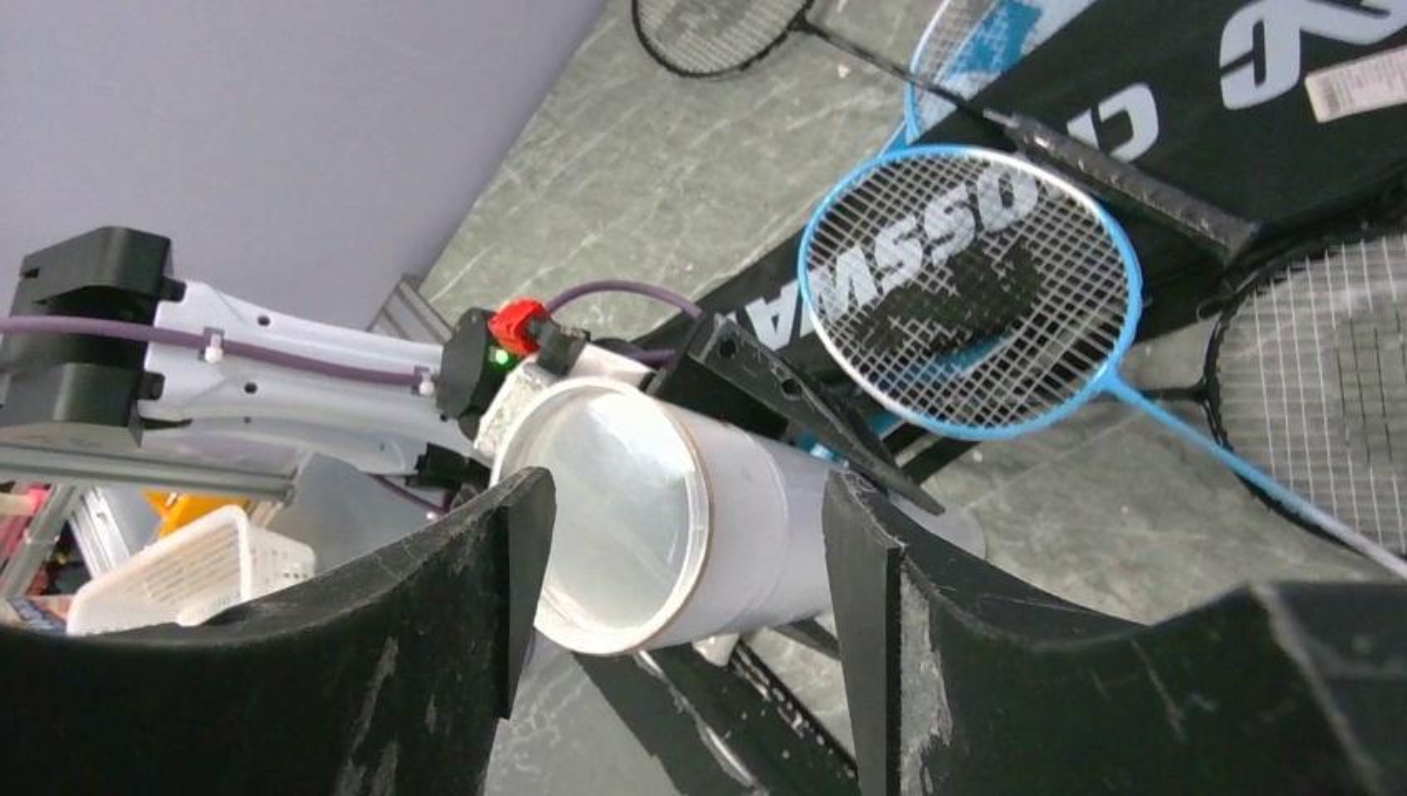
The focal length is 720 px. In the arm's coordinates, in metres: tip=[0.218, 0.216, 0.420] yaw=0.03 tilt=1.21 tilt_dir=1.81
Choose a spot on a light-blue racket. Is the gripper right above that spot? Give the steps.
Light-blue racket: pixel (969, 277)
Spot straight below the gripper: (998, 569)
Gap right in the picture ≈ 0.007 m, after correcting for the viewing angle (in raw pixels, the point is left of the landing spot)
Gap up in the picture ≈ 0.201 m
Picture right, in the arm's axes = (cos(yaw), sin(yaw)) = (cos(0.03), sin(0.03)) = (1.000, 0.030)
Picture up, in the arm's axes = (-sin(yaw), cos(yaw)) = (-0.030, 1.000)
Move = gap right × picture right + gap up × picture up = 0.007 × (1.000, 0.030) + 0.201 × (-0.030, 1.000) = (0.001, 0.201) m
Target = tip + move = (0.218, 0.216) + (0.001, 0.201) = (0.219, 0.417) m
Distance to move = √(0.001² + 0.201²) = 0.201 m
Lined up (within 0.02 m)? 0.201 ≥ 0.02, so no
